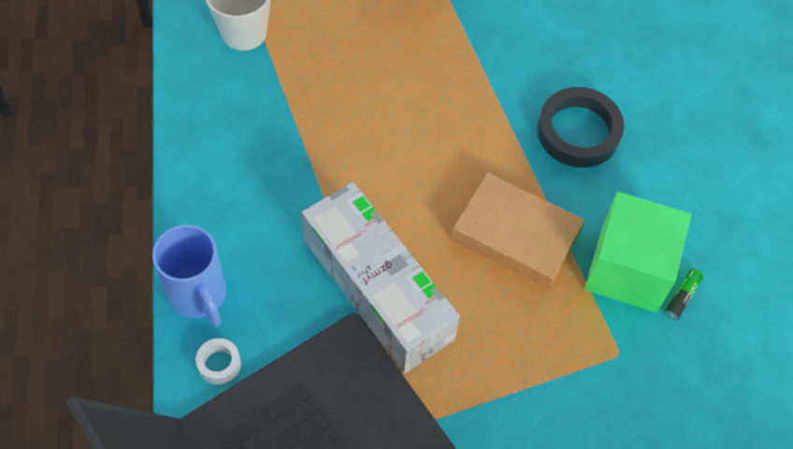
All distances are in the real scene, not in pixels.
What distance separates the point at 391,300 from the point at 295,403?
0.505ft

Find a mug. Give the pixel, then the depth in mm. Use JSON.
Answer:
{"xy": [188, 261], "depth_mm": 1274}

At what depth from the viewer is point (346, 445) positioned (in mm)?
1183

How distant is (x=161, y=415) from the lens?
1.15 m

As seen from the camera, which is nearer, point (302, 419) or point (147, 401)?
point (302, 419)

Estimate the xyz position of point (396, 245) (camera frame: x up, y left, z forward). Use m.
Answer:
(-0.023, 0.001, 1.230)

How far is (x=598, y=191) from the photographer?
135.5 centimetres

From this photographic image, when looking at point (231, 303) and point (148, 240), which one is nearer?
point (231, 303)

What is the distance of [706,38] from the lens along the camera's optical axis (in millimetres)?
1470

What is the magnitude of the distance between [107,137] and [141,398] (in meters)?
0.61

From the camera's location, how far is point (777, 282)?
1303mm

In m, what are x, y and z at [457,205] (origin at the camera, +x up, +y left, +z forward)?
(0.023, -0.074, 1.338)

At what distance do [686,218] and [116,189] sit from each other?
56.96 inches

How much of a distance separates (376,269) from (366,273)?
0.040 feet

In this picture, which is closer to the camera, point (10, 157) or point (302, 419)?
point (302, 419)

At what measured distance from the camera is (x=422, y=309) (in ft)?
3.92

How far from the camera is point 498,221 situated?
129.4 cm

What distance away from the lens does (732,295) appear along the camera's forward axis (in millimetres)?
1294
